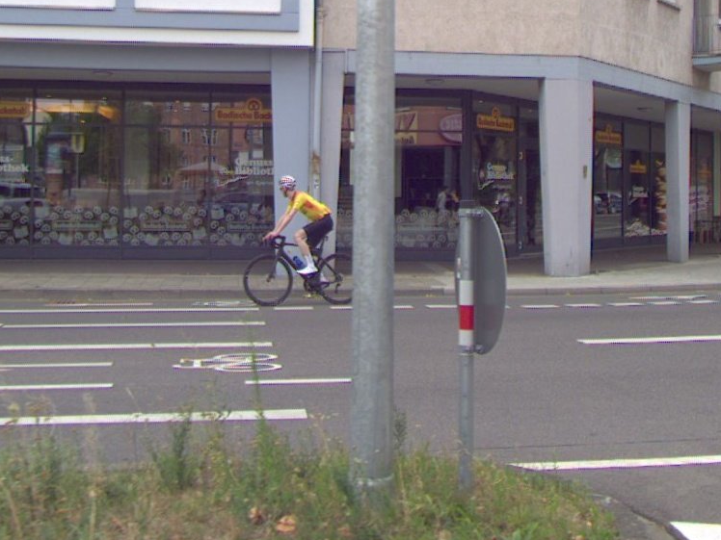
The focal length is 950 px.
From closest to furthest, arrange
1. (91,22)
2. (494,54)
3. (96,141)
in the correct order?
1. (91,22)
2. (494,54)
3. (96,141)

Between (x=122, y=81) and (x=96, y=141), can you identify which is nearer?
(x=122, y=81)

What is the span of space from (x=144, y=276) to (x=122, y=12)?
418 cm

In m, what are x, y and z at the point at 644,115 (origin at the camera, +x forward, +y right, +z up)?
(26.89, 8.03, 4.24)

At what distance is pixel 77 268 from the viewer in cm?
1552

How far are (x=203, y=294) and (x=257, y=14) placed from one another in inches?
187

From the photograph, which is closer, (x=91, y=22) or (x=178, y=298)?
(x=178, y=298)

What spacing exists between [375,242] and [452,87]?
16002 millimetres

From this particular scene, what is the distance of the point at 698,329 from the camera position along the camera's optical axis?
393 inches

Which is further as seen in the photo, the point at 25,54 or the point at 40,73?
the point at 40,73

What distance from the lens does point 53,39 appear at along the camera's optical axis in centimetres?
1536

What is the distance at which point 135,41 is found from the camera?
15538 millimetres

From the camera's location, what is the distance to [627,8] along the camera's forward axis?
18364 millimetres

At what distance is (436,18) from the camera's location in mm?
16138

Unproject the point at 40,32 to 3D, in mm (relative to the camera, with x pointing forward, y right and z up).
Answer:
(15124, -5274, 3745)

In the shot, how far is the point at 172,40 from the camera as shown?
51.2ft

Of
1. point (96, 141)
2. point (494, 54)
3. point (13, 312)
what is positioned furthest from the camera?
point (96, 141)

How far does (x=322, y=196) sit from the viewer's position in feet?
43.0

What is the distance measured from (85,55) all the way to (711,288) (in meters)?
10.8

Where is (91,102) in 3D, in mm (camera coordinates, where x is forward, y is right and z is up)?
(22761, -6594, 3943)

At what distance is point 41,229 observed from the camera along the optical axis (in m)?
18.4

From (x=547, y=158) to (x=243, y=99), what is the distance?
615 cm

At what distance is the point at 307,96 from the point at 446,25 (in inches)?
107
